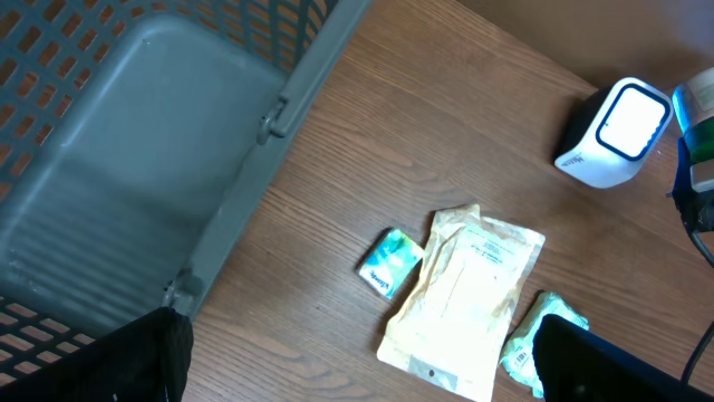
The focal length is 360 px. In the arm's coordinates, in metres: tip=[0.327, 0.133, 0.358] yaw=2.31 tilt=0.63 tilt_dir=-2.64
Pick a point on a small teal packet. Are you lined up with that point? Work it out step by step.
Small teal packet: pixel (395, 256)
Spot straight below the gripper: (307, 273)
Error right in the picture ~ 0.103 m
Error up in the picture ~ 0.021 m
Picture right, in the arm's axes = (cos(yaw), sin(yaw)) = (cos(2.31), sin(2.31)) = (-0.674, 0.739)
Picture up, in the arm's axes = (-sin(yaw), cos(yaw)) = (-0.739, -0.674)
Move = error right * picture right + error up * picture up = 0.103 * (-0.674, 0.739) + 0.021 * (-0.739, -0.674) = (-0.085, 0.062) m
Goal = tip + move = (0.327, 0.133) + (-0.085, 0.062) = (0.242, 0.195) m
Length of the move = sqrt((-0.085)**2 + 0.062**2) = 0.105 m
Lined up (within 0.02 m)? 0.105 >= 0.02, so no
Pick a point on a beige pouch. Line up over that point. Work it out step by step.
Beige pouch: pixel (447, 328)
Spot straight below the gripper: (307, 273)
Error right in the picture ~ 0.168 m
Error up in the picture ~ -0.065 m
Picture right, in the arm's axes = (cos(yaw), sin(yaw)) = (cos(2.31), sin(2.31)) = (-0.674, 0.739)
Picture up, in the arm's axes = (-sin(yaw), cos(yaw)) = (-0.739, -0.674)
Move = error right * picture right + error up * picture up = 0.168 * (-0.674, 0.739) + (-0.065) * (-0.739, -0.674) = (-0.065, 0.168) m
Goal = tip + move = (0.327, 0.133) + (-0.065, 0.168) = (0.262, 0.301) m
Length of the move = sqrt((-0.065)**2 + 0.168**2) = 0.180 m
Lined up before moving (within 0.02 m)? 0.180 >= 0.02, so no
